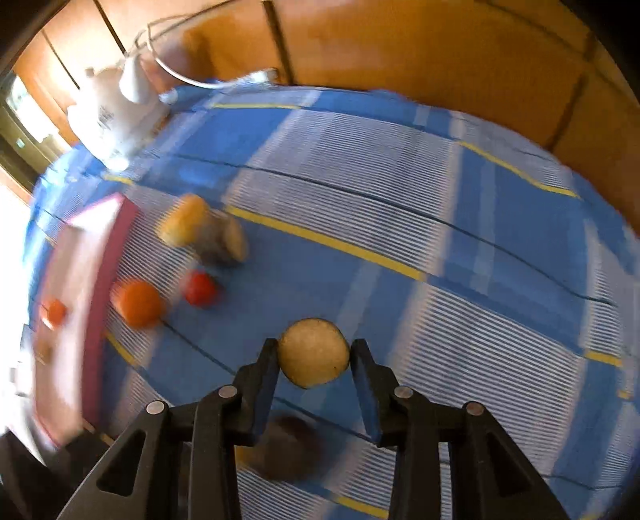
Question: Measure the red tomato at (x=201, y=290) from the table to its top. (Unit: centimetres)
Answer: 1.9 cm

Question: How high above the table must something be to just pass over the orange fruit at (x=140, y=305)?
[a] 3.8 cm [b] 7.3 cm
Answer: [a] 3.8 cm

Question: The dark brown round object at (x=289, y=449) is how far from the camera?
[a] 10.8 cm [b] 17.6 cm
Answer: [a] 10.8 cm

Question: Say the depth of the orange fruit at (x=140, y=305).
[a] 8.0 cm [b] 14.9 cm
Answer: [b] 14.9 cm

